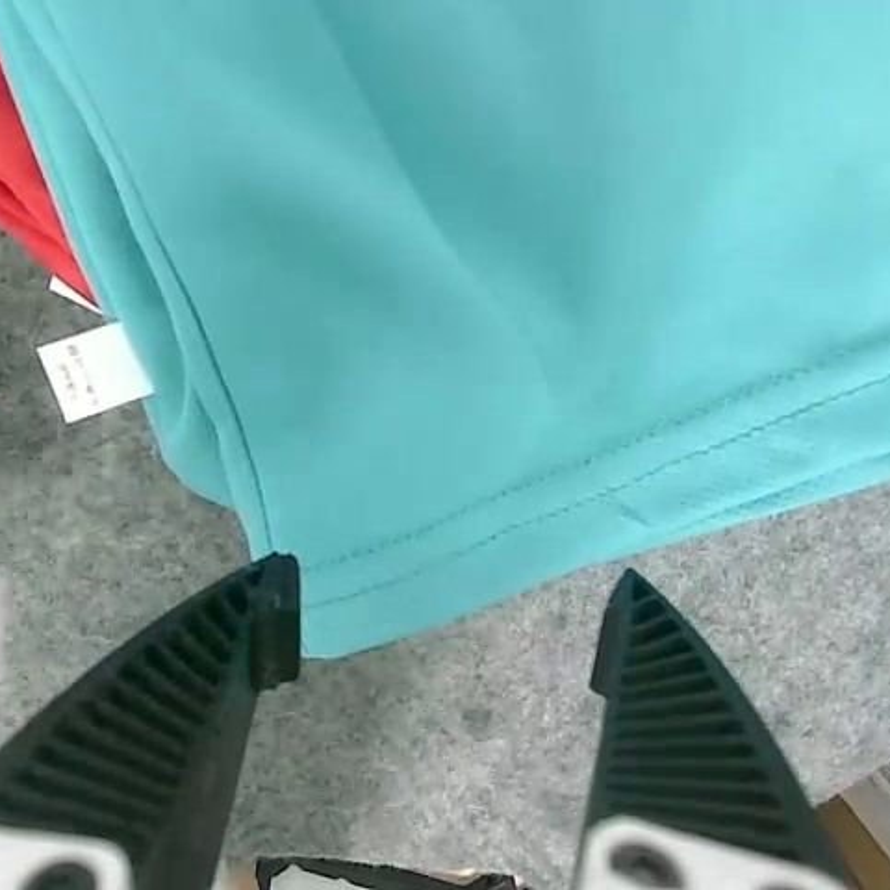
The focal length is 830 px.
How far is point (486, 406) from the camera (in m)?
0.15
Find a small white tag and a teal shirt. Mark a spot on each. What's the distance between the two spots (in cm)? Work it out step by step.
Small white tag: pixel (93, 369), depth ≈ 14.3 cm
Teal shirt: pixel (501, 295), depth ≈ 14.5 cm
Difference across the image ≈ 7.1 cm
Depth difference = 14.5 - 14.3 = 0.2 cm
Distance = sqrt(difference across the image^2 + depth difference^2) = sqrt(7.1^2 + 0.2^2) = 7.1 cm
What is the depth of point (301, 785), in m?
0.25
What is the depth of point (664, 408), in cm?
15.0
